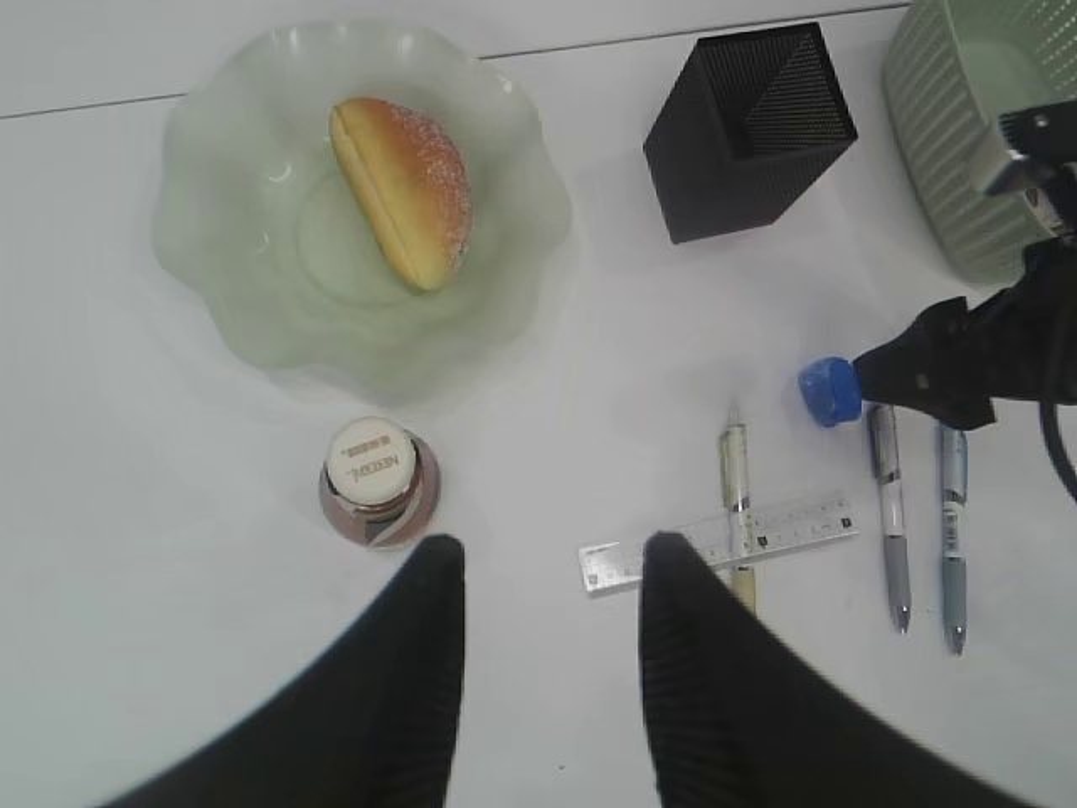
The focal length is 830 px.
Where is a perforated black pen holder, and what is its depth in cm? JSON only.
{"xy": [753, 122], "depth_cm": 53.5}
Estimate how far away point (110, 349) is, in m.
0.465
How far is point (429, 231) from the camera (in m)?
0.450
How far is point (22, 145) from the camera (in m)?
0.484
